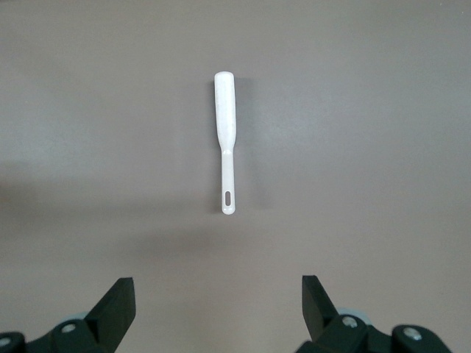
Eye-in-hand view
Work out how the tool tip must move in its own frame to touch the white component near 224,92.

left by 0.4 in, up by 7.0 in and forward by 16.1 in

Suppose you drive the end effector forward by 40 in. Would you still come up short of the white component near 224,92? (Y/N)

N

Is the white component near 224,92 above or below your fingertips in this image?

above

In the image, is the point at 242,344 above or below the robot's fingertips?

below

